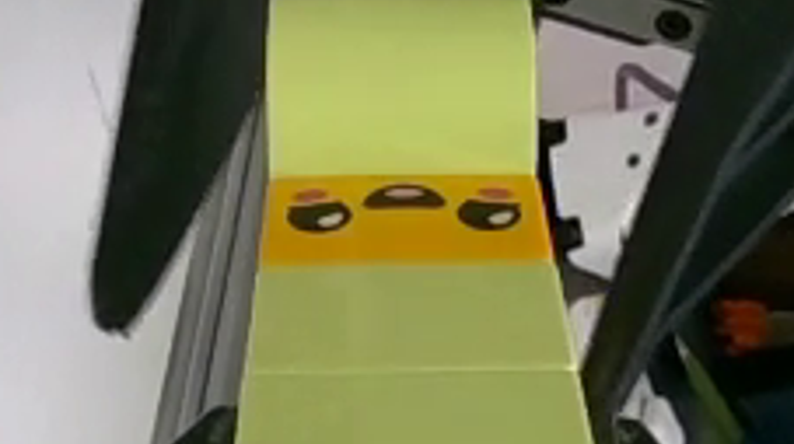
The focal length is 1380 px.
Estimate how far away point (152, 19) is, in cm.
17.0
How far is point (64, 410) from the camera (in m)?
0.500
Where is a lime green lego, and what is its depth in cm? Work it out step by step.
Location: (386, 85)
Opposite edges: (267, 83), (533, 83)
Apparent size = 533 - 267 = 266 px
Real size ~ 3.1 cm
Distance = focal length * real size / apparent size = 1380 * 3.1 / 266 = 16.1 cm
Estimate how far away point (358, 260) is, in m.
0.143
